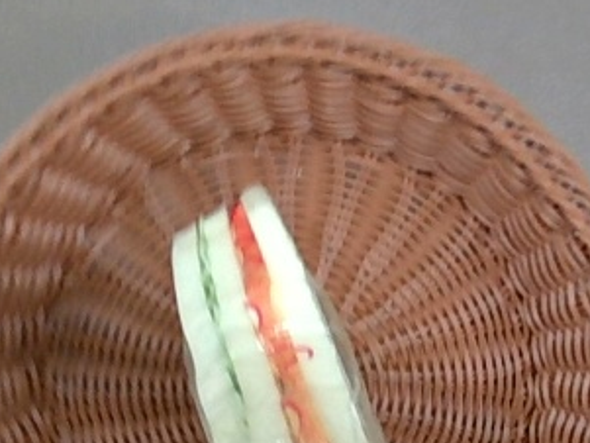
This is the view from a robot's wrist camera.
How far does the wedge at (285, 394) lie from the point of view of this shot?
24.4 cm.
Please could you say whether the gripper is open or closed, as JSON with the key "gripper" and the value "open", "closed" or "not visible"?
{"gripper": "not visible"}
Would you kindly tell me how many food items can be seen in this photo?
There is one food item in view.
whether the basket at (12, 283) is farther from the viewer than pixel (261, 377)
Yes.
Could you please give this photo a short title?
Sandwich in a brown wicker basket
